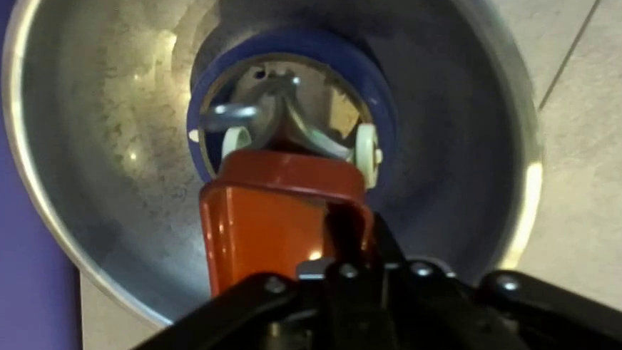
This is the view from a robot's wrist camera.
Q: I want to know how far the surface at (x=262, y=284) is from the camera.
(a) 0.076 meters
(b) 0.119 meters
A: (b) 0.119 meters
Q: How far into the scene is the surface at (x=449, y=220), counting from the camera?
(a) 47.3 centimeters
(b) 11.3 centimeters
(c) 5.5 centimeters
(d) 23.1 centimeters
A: (d) 23.1 centimeters
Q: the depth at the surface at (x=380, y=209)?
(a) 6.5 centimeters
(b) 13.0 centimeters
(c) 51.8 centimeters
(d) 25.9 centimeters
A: (d) 25.9 centimeters
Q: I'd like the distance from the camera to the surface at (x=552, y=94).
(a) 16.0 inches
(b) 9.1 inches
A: (b) 9.1 inches
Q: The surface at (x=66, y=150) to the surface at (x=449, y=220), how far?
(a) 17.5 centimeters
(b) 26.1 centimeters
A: (a) 17.5 centimeters
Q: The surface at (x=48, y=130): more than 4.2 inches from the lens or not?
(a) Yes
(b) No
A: (a) Yes
